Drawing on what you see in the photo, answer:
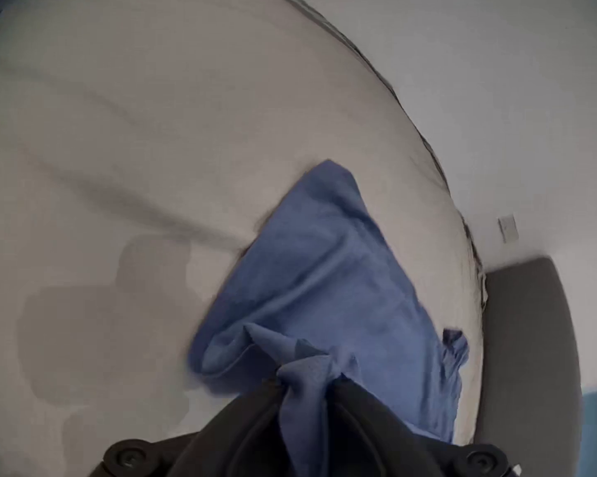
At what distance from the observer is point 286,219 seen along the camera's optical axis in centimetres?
24.2

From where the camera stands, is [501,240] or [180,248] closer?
[180,248]

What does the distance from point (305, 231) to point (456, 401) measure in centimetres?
62.1

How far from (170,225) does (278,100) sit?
26.0cm

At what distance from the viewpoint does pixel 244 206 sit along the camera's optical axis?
0.226m

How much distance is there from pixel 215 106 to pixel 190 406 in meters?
0.302

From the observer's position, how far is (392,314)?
32.0cm

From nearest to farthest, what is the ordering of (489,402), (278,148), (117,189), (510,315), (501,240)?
(117,189)
(278,148)
(489,402)
(510,315)
(501,240)

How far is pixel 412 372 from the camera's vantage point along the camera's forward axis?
1.062ft

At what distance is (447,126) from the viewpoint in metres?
0.907

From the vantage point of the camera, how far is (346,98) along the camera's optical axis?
0.508m

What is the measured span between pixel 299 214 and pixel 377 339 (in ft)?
0.650

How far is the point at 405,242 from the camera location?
44.4cm

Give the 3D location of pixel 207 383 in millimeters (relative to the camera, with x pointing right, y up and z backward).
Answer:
(-70, -107, -145)

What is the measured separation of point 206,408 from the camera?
13.8 centimetres

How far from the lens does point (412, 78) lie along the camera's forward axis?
2.814 ft

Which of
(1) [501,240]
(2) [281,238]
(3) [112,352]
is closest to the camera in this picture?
(3) [112,352]

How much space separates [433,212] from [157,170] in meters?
0.753

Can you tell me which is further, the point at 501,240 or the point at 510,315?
the point at 501,240

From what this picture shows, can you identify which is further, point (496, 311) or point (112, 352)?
point (496, 311)

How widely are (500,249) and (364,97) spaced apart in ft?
3.925

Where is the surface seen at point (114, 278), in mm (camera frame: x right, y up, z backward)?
(-132, -24, -133)

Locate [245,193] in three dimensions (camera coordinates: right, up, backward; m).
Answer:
(-0.054, 0.046, -0.231)
